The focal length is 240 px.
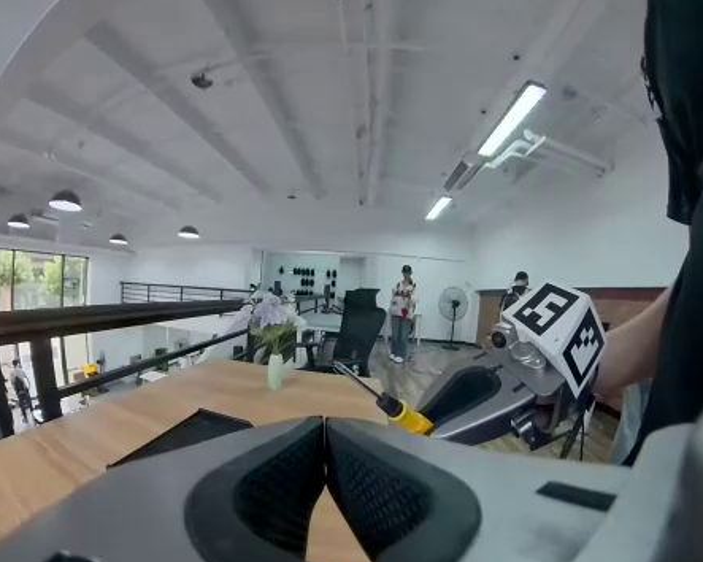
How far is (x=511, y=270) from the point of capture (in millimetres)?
4230

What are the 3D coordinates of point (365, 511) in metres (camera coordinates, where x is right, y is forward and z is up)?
(0.007, 0.064, -0.081)

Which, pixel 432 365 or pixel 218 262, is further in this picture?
pixel 218 262

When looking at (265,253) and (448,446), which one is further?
(265,253)

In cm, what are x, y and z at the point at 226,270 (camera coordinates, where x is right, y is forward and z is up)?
(-294.5, 522.3, 28.2)

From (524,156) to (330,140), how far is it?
2.708 meters

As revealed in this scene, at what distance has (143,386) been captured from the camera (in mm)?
568

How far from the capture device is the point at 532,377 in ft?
0.591

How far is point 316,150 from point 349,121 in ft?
3.121

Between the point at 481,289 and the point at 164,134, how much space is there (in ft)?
22.346

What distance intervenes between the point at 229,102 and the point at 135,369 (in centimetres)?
349.3

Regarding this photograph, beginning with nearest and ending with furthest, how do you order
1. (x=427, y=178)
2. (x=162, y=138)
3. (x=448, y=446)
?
(x=448, y=446) < (x=162, y=138) < (x=427, y=178)

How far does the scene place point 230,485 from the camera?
0.145ft

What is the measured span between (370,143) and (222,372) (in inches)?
140.88

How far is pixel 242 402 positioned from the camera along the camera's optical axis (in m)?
0.621

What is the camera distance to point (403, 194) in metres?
5.106

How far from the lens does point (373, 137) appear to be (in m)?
3.208

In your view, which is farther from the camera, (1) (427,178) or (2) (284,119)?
(1) (427,178)

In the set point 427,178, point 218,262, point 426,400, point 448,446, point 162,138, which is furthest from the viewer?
point 218,262

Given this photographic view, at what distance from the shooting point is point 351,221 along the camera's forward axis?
566.0 cm

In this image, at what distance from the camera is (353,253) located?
558.0 centimetres

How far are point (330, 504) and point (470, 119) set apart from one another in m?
3.733

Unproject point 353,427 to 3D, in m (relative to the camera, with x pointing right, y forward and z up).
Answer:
(0.002, 0.094, -0.064)
